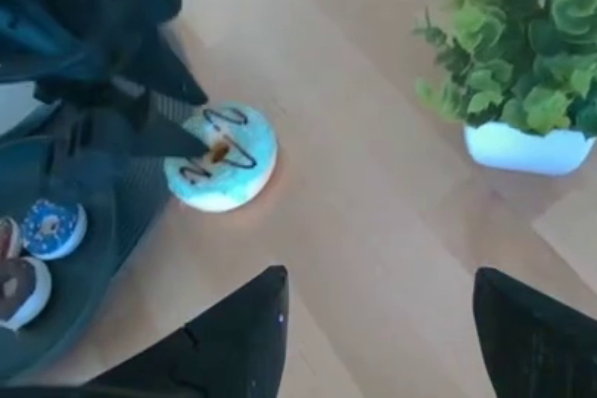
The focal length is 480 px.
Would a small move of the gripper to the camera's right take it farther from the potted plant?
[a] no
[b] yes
a
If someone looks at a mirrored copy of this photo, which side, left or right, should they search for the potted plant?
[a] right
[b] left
b
